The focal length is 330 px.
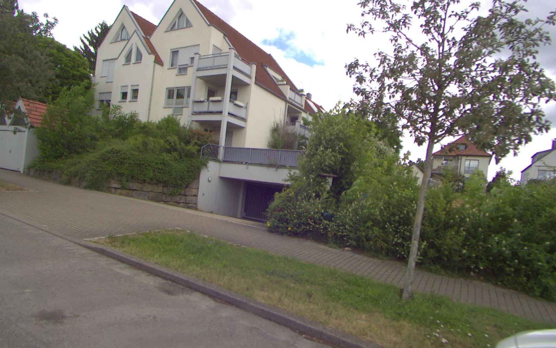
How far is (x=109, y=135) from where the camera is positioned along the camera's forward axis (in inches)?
758

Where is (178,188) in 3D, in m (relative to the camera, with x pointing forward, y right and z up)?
(16.87, -5.12, -0.72)

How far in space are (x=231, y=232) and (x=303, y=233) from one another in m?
1.82

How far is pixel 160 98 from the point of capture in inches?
941

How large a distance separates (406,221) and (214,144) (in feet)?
48.0

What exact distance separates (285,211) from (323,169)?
6.25 feet

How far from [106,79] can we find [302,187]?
25361 millimetres

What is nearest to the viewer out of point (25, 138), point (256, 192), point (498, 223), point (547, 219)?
point (547, 219)

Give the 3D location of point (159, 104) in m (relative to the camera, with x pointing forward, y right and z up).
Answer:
(23.93, -8.60, 4.86)

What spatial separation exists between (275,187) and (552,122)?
56.3 ft

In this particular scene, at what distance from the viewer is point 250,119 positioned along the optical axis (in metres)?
21.5

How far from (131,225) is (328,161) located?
5.43 meters

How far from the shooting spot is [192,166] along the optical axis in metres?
17.4

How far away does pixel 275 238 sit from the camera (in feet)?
26.8

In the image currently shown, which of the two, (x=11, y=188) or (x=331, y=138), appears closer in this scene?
(x=331, y=138)

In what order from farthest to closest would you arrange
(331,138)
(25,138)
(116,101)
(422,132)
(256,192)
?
(116,101) > (256,192) > (25,138) > (331,138) > (422,132)

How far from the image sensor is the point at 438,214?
6611mm

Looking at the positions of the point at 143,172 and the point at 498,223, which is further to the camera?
the point at 143,172

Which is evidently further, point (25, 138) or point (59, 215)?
point (25, 138)

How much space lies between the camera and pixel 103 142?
1844cm

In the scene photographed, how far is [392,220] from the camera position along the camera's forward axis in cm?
701

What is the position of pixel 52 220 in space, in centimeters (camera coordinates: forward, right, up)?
(751, -519, -103)

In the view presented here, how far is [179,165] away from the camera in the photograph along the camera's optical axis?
16882 mm
